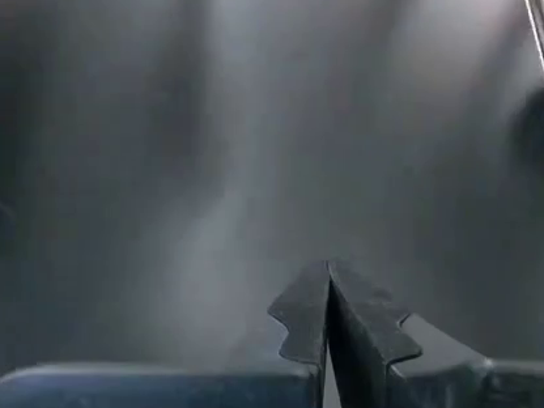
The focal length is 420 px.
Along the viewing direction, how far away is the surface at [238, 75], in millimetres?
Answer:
319 millimetres
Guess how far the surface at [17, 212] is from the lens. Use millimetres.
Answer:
251 millimetres
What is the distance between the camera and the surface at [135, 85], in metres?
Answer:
0.297 metres
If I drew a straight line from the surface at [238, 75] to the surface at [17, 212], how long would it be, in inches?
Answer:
6.8 inches
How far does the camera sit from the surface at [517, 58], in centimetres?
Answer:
39.9 centimetres
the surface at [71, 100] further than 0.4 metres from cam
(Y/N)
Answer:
N
